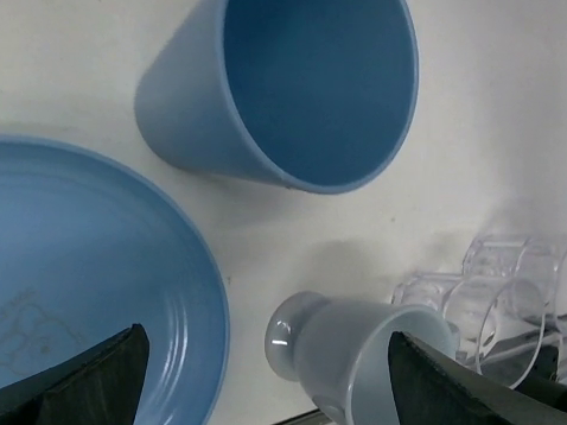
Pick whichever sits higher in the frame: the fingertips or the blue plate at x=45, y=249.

the blue plate at x=45, y=249

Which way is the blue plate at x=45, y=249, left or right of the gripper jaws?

left

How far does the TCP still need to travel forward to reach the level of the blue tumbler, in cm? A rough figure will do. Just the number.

14

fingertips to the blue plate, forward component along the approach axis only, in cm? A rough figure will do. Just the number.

8

